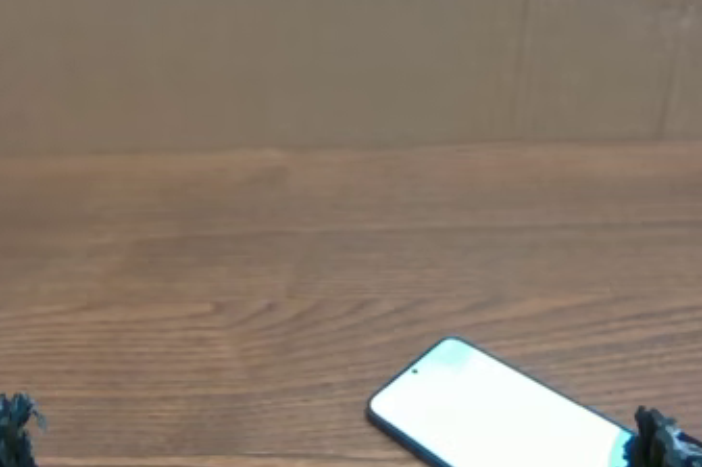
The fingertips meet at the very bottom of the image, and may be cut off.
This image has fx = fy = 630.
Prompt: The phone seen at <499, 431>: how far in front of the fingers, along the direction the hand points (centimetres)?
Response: 15.4 cm.

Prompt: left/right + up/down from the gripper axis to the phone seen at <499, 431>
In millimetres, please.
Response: Right: 78 mm, down: 145 mm.

